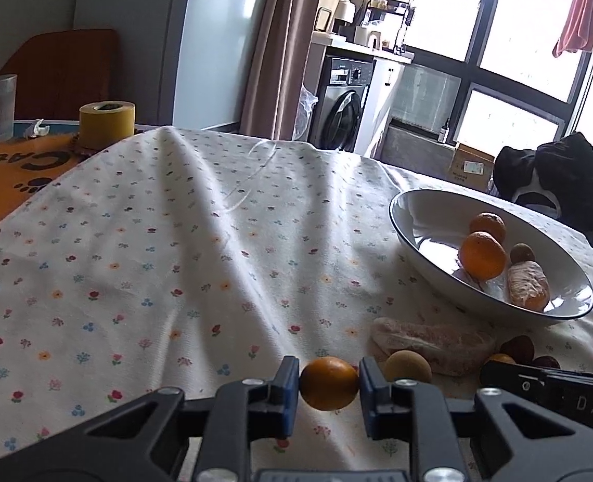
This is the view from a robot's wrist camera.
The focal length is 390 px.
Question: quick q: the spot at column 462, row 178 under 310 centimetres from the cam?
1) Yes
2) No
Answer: 1)

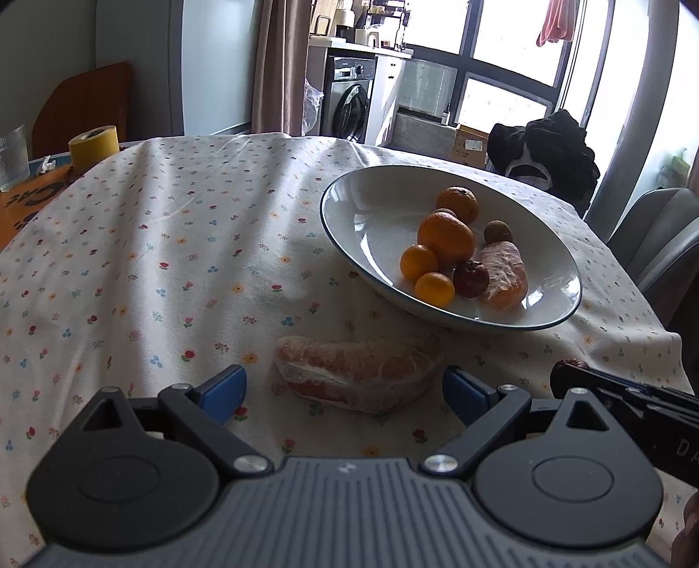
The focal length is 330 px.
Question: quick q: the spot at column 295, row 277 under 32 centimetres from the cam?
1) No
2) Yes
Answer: 2)

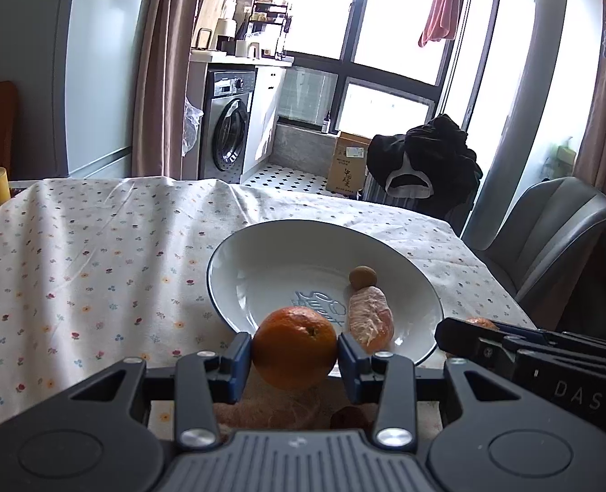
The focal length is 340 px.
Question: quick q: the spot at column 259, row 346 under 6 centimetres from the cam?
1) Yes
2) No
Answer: 2)

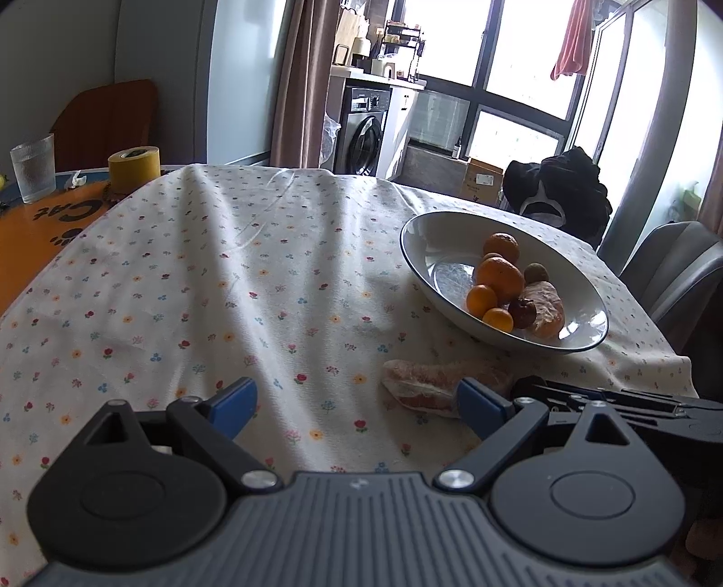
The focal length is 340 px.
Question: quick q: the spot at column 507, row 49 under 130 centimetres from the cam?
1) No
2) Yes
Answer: 1)

